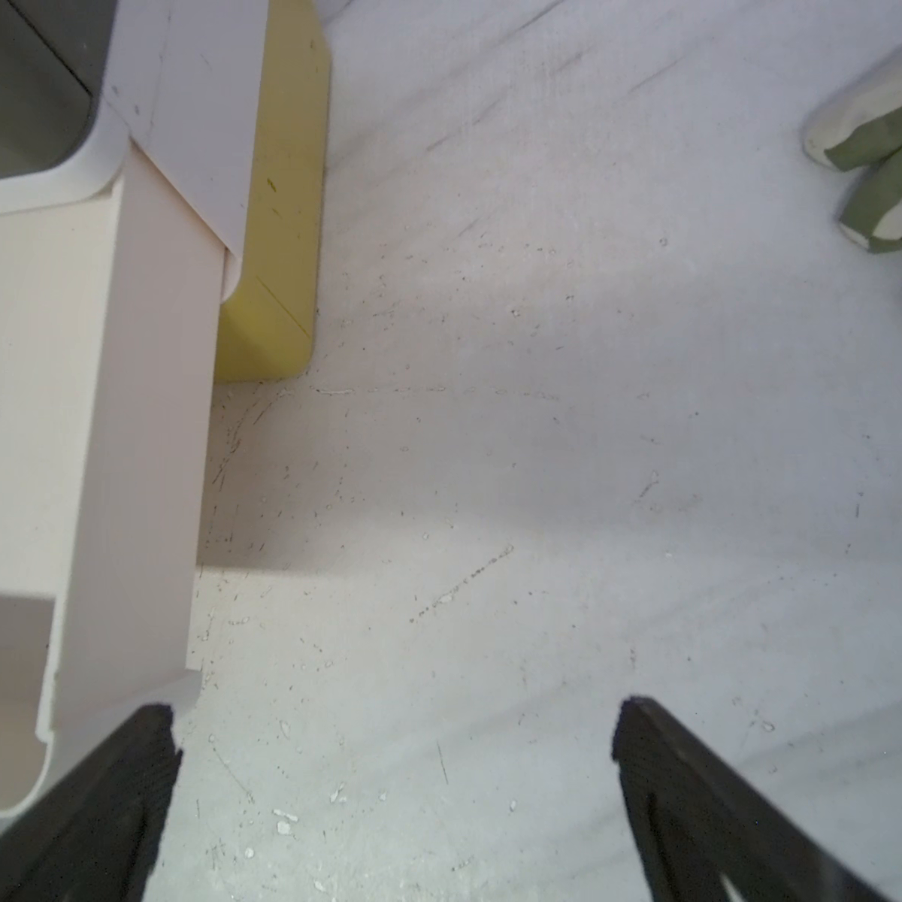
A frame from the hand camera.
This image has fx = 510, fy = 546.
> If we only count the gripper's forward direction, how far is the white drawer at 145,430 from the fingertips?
0.068 m.
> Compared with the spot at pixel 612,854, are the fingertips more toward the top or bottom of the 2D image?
Top.
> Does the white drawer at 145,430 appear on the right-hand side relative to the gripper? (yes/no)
No.
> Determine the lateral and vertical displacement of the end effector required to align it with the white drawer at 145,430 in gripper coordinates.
0.072 m to the left; 0.025 m up.
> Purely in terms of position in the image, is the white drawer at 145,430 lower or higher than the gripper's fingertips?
Higher.
